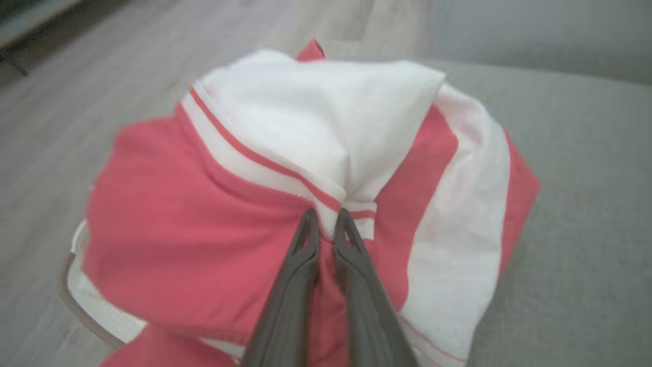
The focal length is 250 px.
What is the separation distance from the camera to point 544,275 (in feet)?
0.452

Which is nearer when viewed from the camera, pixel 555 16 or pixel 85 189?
pixel 555 16

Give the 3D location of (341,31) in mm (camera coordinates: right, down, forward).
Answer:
(70, -751, 1133)

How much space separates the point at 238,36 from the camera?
1.170 metres

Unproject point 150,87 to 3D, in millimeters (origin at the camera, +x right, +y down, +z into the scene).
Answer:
(-713, -434, 982)

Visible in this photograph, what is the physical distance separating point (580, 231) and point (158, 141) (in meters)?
0.257

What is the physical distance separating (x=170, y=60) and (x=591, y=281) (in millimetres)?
1443

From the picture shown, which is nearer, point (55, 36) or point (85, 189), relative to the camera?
point (85, 189)

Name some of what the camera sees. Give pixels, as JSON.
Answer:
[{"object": "red-and-white garment", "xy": [204, 239]}]

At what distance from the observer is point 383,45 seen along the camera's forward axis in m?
1.044

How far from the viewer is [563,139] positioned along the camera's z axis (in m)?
0.199

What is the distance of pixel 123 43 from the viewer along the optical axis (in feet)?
4.065

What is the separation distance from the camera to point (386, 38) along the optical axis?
1078 millimetres

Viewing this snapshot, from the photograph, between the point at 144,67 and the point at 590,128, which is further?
the point at 144,67

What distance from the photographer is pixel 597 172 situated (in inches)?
6.97

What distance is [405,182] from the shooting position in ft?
0.413

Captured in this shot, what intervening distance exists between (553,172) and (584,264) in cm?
7.3

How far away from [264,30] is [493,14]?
1080mm
